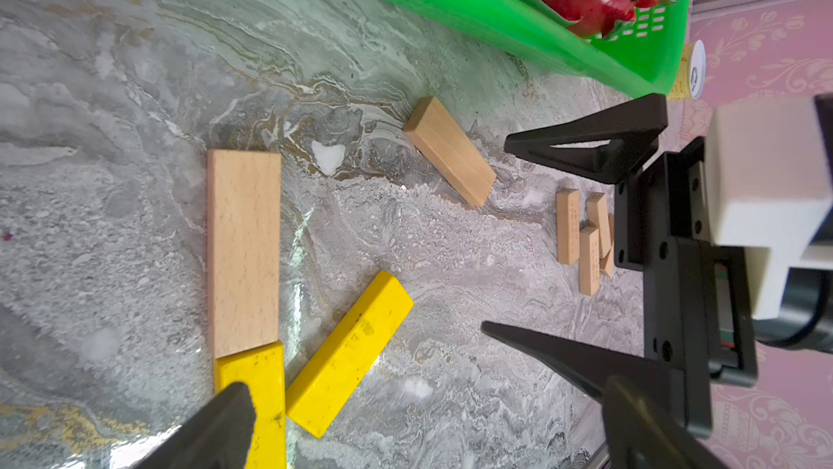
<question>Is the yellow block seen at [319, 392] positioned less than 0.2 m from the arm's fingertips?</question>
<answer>Yes.</answer>
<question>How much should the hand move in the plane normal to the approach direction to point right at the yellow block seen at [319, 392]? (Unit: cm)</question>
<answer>The in-plane displacement from the gripper axis to the yellow block seen at [319, 392] amounts to 6.1 cm to the left and 9.9 cm down.</answer>
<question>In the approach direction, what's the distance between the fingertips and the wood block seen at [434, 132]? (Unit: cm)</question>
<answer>Measured along the approach axis, the fingertips are short of the wood block seen at [434, 132] by 17.3 cm.</answer>
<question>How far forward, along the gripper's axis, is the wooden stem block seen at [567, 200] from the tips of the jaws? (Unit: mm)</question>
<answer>The wooden stem block seen at [567, 200] lies ahead of the gripper tips, along the gripper axis, by 274 mm.</answer>
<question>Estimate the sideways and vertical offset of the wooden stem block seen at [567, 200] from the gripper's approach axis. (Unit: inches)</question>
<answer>Aligning the claw with the wooden stem block seen at [567, 200] in gripper coordinates takes 5.8 in to the right and 3.6 in down.</answer>
